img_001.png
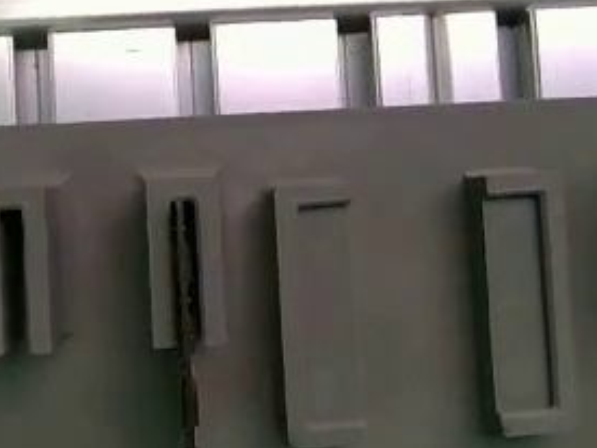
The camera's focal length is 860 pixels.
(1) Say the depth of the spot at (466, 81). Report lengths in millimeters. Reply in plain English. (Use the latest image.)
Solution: 218mm or so.
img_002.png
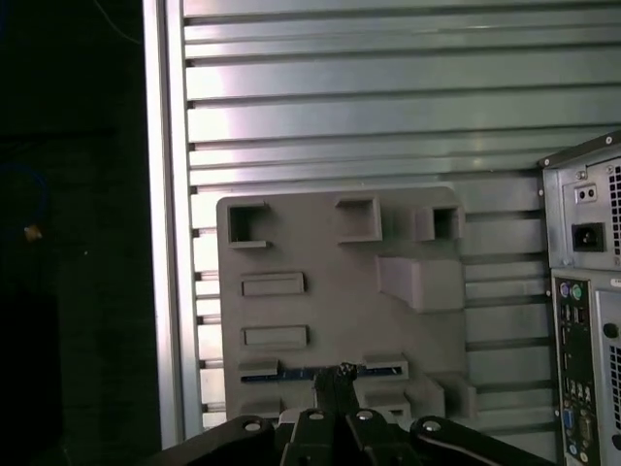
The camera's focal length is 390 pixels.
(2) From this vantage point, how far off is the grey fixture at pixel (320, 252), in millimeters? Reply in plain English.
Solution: I'd say 345mm.
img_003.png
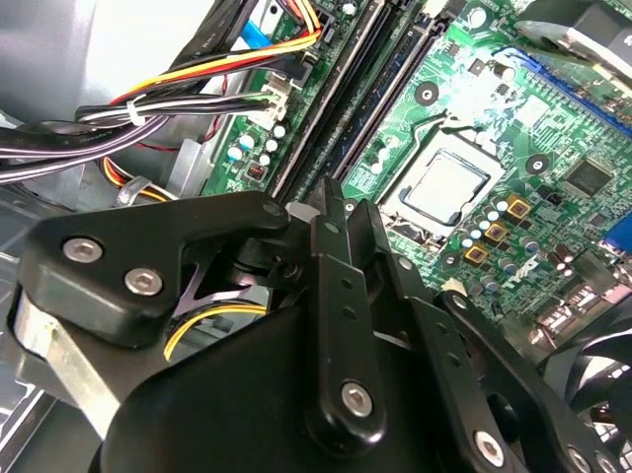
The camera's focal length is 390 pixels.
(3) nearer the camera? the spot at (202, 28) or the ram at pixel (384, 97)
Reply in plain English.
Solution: That's the spot at (202, 28).
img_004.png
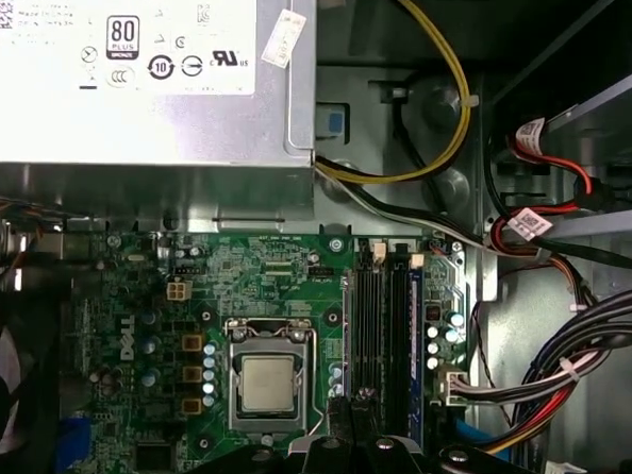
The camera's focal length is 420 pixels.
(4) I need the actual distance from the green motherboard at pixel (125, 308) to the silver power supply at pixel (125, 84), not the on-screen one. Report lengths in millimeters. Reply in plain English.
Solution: I'd say 172mm.
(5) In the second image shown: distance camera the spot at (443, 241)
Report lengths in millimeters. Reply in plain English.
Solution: Close to 349mm.
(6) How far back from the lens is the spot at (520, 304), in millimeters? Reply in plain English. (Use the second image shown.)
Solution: It's about 357mm away.
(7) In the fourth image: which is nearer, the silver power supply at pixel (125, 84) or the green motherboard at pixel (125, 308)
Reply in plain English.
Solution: The nearer one is the silver power supply.
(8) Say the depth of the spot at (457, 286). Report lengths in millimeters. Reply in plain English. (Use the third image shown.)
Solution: Looks like 251mm.
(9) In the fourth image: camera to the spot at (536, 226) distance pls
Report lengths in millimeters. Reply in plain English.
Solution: Somewhere near 179mm.
